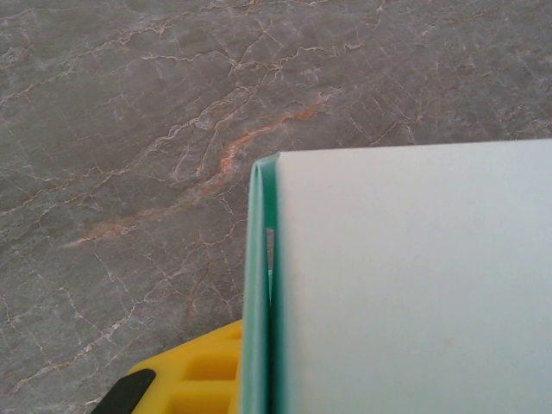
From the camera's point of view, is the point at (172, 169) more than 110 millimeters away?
Yes

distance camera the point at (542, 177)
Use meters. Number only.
0.064

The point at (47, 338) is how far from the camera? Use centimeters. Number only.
16.7

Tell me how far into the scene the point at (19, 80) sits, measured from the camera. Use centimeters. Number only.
19.3

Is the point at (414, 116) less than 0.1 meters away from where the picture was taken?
No

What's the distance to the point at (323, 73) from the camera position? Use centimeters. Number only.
23.1

